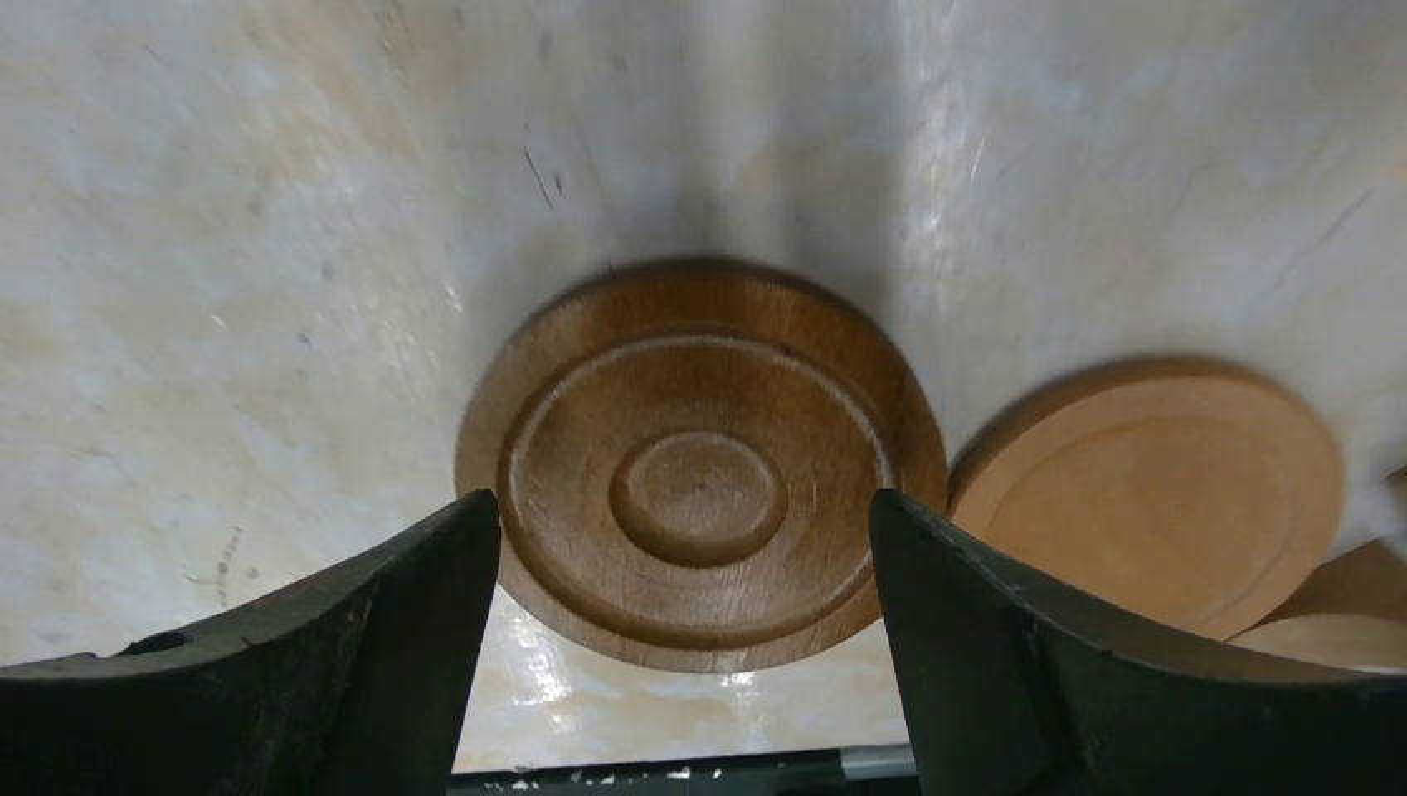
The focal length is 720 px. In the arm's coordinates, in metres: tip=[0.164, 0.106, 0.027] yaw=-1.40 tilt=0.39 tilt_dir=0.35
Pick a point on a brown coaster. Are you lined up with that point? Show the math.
Brown coaster: at (696, 418)
Where the gripper would land: (690, 465)
Gap right in the image ≈ 0.001 m
Gap up in the image ≈ 0.013 m
Image right, in the arm's axes = (cos(yaw), sin(yaw)) = (cos(-1.40), sin(-1.40)) = (0.170, -0.985)
Image up, in the arm's axes = (-sin(yaw), cos(yaw)) = (0.985, 0.170)
Move = gap right * image right + gap up * image up = 0.001 * (0.170, -0.985) + 0.013 * (0.985, 0.170) = (0.013, 0.001) m
Goal = tip + move = (0.164, 0.106) + (0.013, 0.001) = (0.177, 0.107) m
Length of the move = sqrt(0.013^2 + 0.001^2) = 0.013 m
Lined up (within 0.02 m)? 0.013 < 0.02, so yes
